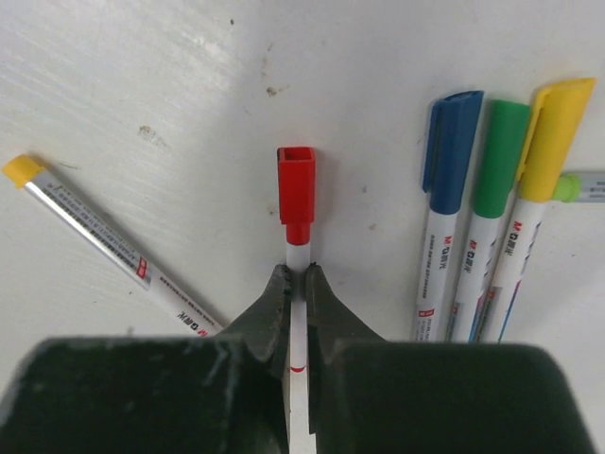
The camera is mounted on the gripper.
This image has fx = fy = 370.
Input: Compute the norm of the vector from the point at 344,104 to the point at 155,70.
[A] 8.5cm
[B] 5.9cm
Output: B
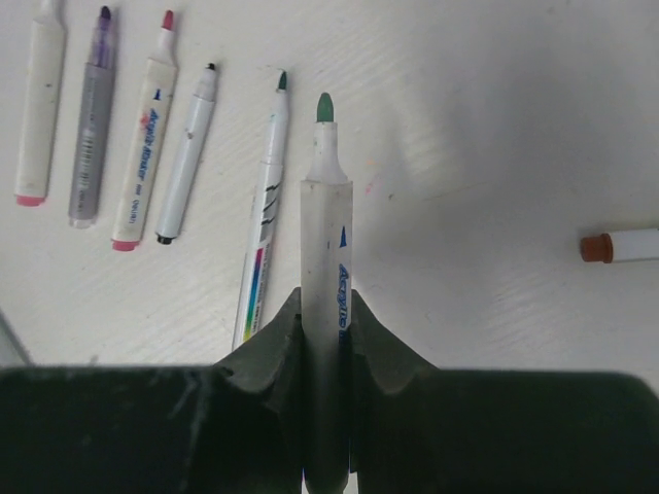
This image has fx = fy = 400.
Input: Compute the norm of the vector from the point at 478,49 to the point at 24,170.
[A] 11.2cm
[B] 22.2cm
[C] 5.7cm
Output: B
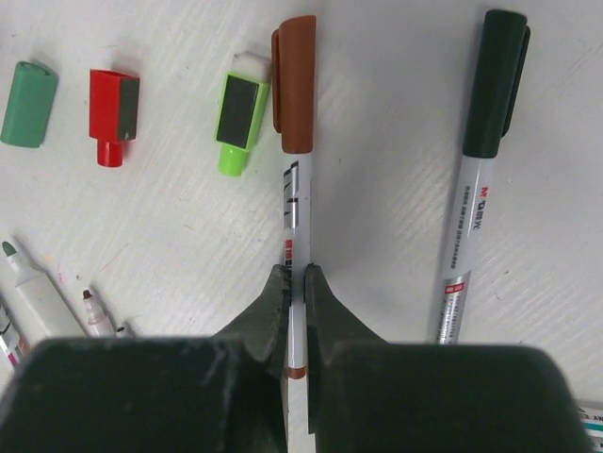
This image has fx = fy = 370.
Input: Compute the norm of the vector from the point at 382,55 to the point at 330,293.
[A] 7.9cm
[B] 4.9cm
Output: A
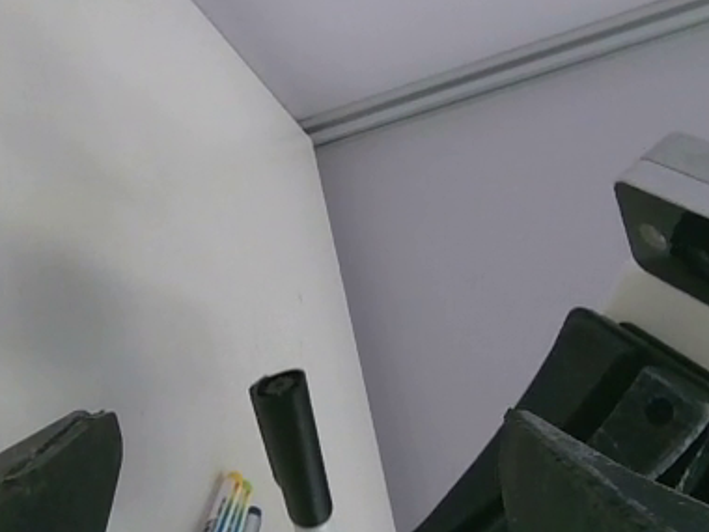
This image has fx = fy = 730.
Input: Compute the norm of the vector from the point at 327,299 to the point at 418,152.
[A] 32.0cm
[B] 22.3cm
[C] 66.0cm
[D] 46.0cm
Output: B
